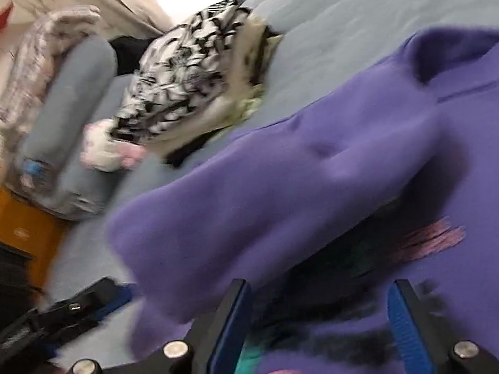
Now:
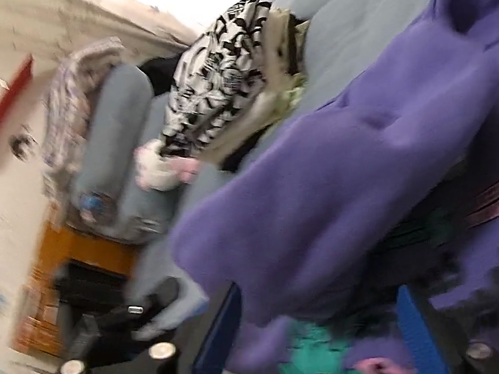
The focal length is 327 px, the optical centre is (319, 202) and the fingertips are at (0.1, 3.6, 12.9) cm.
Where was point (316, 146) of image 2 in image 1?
[261, 164]
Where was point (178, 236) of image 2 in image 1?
[114, 221]
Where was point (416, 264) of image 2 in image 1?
[335, 290]
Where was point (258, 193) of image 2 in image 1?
[199, 196]
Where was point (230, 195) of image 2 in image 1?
[173, 193]
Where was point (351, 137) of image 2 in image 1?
[294, 160]
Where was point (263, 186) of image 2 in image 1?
[205, 191]
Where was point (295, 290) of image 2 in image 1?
[218, 293]
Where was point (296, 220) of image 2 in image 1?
[231, 228]
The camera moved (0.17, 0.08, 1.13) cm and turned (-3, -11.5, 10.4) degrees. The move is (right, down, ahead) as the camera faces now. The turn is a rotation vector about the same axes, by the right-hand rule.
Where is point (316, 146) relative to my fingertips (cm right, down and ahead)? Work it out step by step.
Match in image 1: (261, 164)
Lens distortion: small
With the camera's turn undone = (261, 164) rotated by (3, 11.5, -10.4) degrees = (319, 152)
Parallax in y = 152 − 146 = 6 px, too small to triangulate
Depth ≈ 15.7 cm
Right of the camera = (x − centre x) × depth / focal length = (316 − 319) × 15.7 / 327 = -0.1 cm
Down from the camera = (y − centre y) × depth / focal length = (146 − 202) × 15.7 / 327 = -2.7 cm
From the fingertips = (right, down, depth) − fingertips = (-0.1, -2.7, 15.7) − (0.1, 3.6, 12.9) = (-0.2, -6.3, 2.8) cm
Between the fingers? no
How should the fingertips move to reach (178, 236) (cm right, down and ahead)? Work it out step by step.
Match in image 1: (114, 221)
Lens distortion: too large to triangulate
Depth ≈ 18.5 cm
Right of the camera ≈ -8.6 cm
Down from the camera ≈ 2.1 cm
From the fingertips = (right, down, depth) − fingertips = (-8.6, 2.1, 18.5) − (0.1, 3.6, 12.9) = (-8.7, -1.5, 5.6) cm
Between the fingers? no
